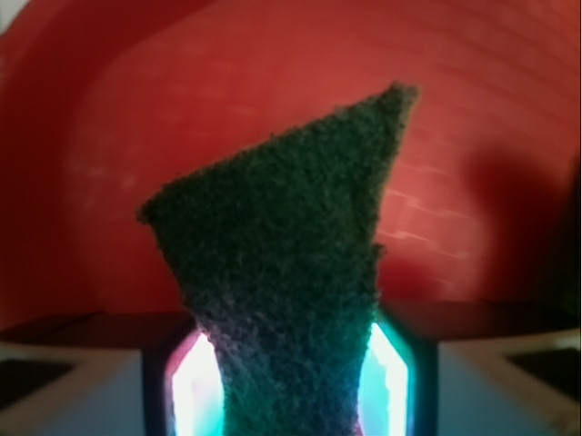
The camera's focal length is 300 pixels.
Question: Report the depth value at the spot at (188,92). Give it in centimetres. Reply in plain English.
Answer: The spot at (188,92) appears at a camera distance of 6.8 centimetres.

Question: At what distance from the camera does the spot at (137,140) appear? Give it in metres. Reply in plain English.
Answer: The spot at (137,140) sits 0.069 metres from the camera.

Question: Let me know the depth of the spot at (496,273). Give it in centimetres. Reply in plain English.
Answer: The estimated depth of the spot at (496,273) from the camera is 7.3 centimetres.

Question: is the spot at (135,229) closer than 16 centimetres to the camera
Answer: Yes

